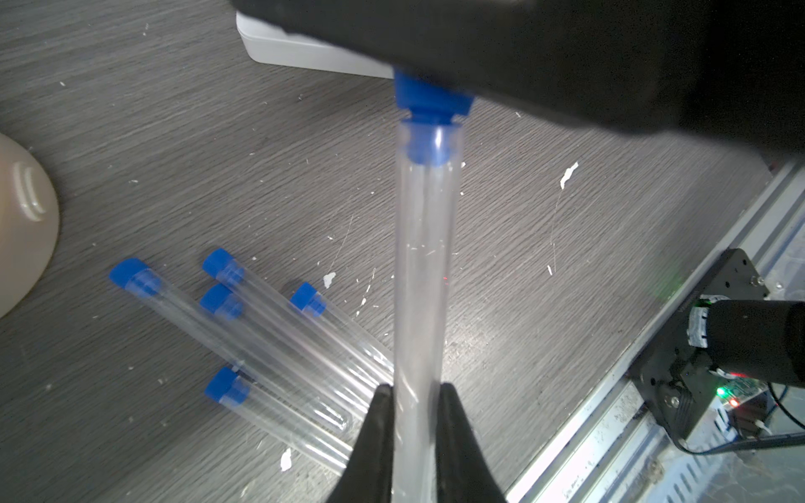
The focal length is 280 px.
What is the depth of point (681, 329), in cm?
26.5
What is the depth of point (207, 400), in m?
0.17
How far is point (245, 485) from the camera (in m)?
0.17
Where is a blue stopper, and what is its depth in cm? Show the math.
Position in the image: (224, 388)
Endpoints: (213, 378), (244, 400)
Span in pixels = sqrt((244 - 213)^2 + (400 - 378)^2) = 38 px
Actual span: about 2.2 cm
Distance from the camera = focal length * actual span / span in pixels = 280 * 2.2 / 38 = 16.2 cm
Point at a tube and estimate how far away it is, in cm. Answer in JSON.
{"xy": [275, 338], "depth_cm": 18.1}
